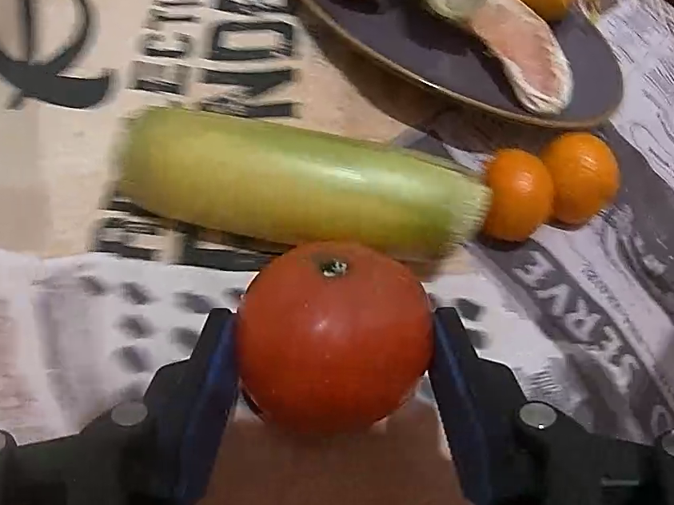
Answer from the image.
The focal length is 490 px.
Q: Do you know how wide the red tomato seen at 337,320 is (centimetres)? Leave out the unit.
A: 4
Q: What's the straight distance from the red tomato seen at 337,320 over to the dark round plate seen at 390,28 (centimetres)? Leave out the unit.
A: 18
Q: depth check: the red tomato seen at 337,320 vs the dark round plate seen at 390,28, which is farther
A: dark round plate
